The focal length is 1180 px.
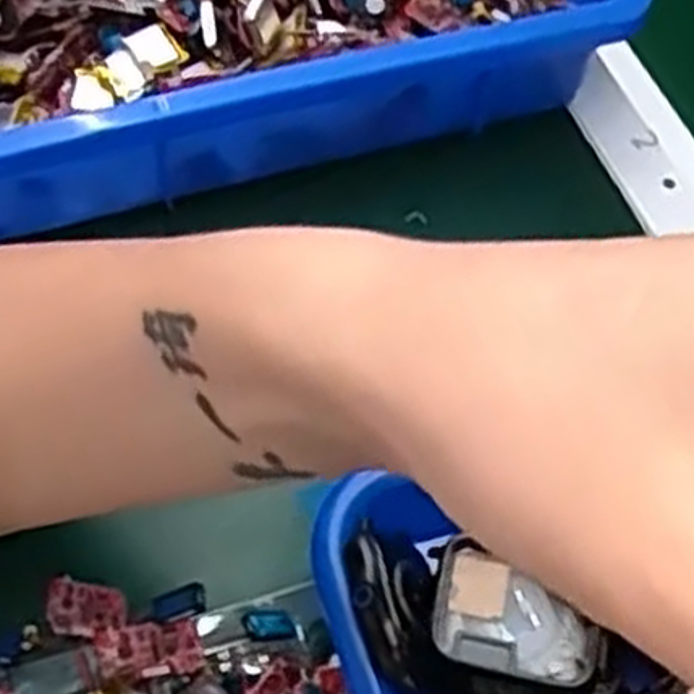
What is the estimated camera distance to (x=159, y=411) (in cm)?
22.9

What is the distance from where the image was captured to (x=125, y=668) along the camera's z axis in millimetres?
331

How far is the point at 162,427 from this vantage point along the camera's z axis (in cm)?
23.4

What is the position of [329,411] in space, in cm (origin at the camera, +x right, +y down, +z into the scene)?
(-0.3, 1.0, 19.5)

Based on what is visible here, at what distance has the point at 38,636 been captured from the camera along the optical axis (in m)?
0.348

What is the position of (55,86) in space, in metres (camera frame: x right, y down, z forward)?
(-0.112, -0.100, 0.443)

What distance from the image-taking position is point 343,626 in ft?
1.074

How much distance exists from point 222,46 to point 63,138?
10.0 centimetres

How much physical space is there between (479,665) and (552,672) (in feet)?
0.059

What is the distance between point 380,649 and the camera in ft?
1.022

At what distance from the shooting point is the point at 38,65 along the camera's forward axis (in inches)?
17.42

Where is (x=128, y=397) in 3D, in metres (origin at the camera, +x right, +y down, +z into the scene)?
(-0.043, 0.010, 0.230)

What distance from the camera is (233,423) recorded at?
0.718ft

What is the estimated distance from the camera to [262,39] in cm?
45.1
